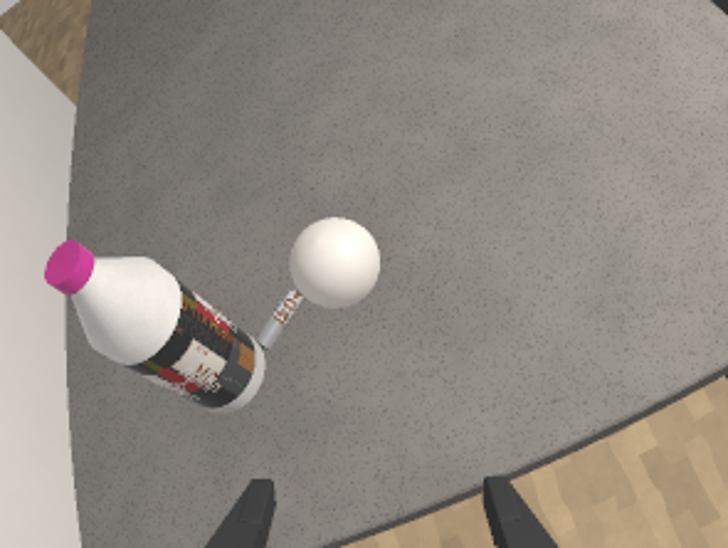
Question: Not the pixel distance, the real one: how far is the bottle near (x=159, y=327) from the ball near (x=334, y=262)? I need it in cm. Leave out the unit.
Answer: 12.6

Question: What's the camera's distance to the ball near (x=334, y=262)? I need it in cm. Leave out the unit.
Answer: 40.9

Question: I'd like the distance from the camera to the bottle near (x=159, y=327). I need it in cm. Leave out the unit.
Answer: 35.3

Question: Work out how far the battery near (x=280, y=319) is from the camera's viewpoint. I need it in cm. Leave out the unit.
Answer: 46.2

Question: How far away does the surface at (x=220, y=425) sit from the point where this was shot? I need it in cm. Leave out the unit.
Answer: 45.1

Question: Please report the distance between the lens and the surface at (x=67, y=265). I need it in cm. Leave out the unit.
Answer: 31.6

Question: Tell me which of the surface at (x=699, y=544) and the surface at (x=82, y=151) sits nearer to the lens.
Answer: surface at (x=82, y=151)

